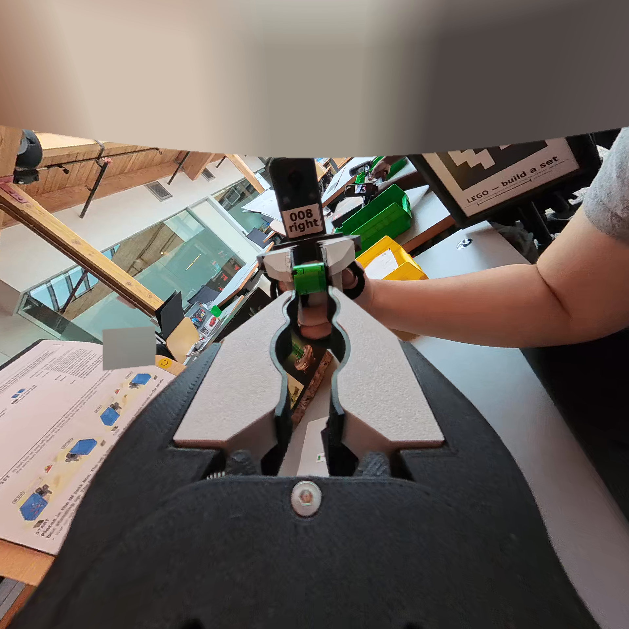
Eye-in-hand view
| the framed sign @ (504, 177) z distance from camera | 53 cm |
| extra depth of the table @ (493, 391) over the spot at pixel (617, 618) | 17 cm |
| distance between the spot at pixel (73, 191) and the framed sign @ (504, 177) | 603 cm |
| the printed instruction sheet @ (68, 425) depth value | 42 cm |
| the spot at pixel (604, 604) to the spot at pixel (199, 410) dist | 34 cm |
| the spot at pixel (175, 357) camera depth | 191 cm |
| distance camera to the spot at pixel (395, 212) | 83 cm |
| the printed instruction sheet @ (68, 425) to the table @ (493, 391) straight line | 64 cm |
